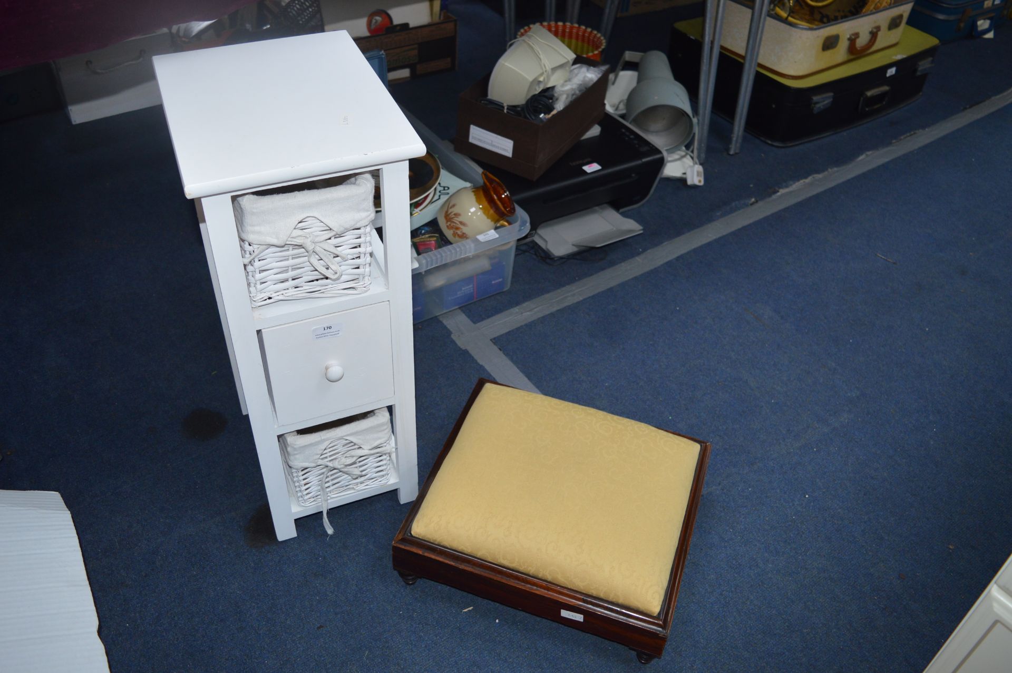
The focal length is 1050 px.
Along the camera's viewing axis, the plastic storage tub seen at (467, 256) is 202.7cm out.
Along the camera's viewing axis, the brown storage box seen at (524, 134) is 209.8cm out.
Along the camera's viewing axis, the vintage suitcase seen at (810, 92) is 258.5cm out.
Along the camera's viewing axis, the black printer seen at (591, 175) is 221.1cm out.
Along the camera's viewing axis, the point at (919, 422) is 198.8cm out.
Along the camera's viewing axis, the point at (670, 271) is 226.4cm out.
